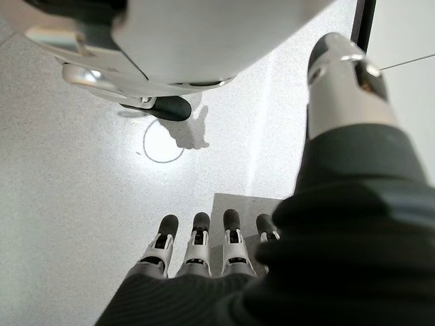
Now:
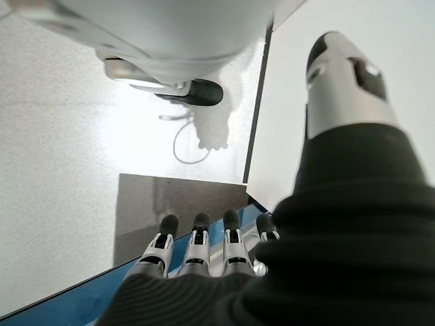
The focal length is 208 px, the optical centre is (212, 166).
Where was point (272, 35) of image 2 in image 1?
hidden
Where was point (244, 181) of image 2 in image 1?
hidden
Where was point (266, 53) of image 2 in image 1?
hidden
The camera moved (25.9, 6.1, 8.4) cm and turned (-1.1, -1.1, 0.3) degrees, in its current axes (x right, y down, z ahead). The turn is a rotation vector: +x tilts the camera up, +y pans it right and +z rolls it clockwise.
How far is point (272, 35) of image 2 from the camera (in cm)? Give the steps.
Same point in image 1: hidden, so can't triangulate
Depth by eye ≈ 47.9 cm
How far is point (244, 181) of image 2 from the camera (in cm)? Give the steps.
Same point in image 1: hidden, so can't triangulate
Depth by eye ≈ 53.5 cm
